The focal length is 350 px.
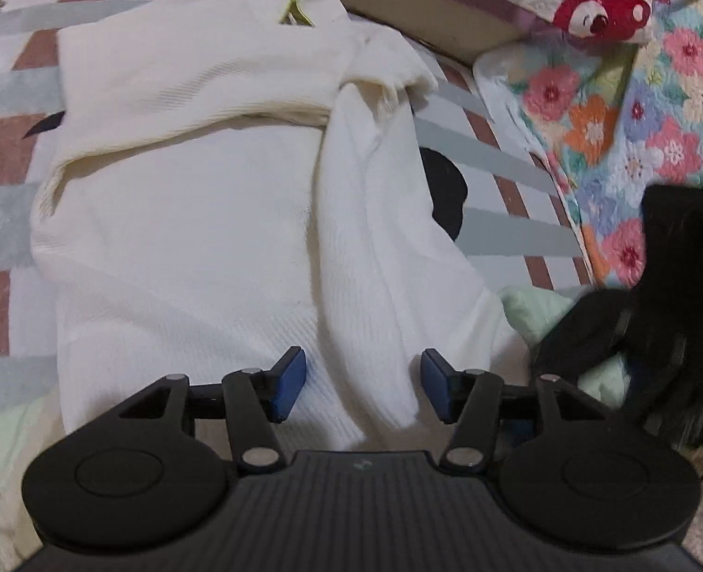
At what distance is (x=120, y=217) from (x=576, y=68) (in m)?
0.865

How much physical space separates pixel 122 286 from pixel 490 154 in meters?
0.516

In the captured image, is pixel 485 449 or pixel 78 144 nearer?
pixel 485 449

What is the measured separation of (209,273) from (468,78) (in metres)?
0.627

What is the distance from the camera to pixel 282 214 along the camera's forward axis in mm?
239

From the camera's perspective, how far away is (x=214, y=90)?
0.749 feet

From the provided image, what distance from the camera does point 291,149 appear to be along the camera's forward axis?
266mm

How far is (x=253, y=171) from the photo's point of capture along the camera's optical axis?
0.798ft

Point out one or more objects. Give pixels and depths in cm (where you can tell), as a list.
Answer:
- cream sweater [189, 230]: 20.5 cm
- red plush toy [599, 11]
- floral quilt [635, 118]: 52.4 cm
- checked bedcover [12, 141]

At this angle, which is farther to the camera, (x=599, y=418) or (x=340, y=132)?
(x=340, y=132)

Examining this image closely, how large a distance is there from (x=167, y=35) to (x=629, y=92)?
884 mm

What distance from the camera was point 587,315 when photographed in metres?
0.170

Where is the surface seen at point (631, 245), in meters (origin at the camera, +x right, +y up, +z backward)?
(0.607, 0.084, -0.568)

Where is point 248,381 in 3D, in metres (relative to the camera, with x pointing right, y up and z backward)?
(-0.032, -0.029, -0.101)

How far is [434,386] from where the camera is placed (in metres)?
0.129

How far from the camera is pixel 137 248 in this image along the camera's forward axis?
184mm

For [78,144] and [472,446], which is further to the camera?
[78,144]

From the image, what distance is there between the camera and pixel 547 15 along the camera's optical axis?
415 millimetres
